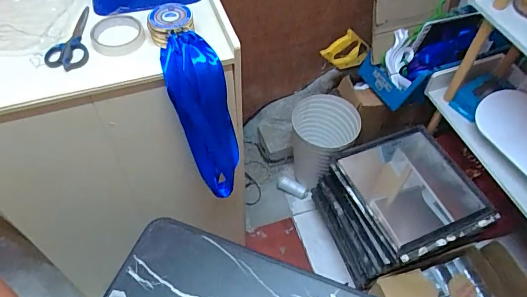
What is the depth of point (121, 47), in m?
0.688
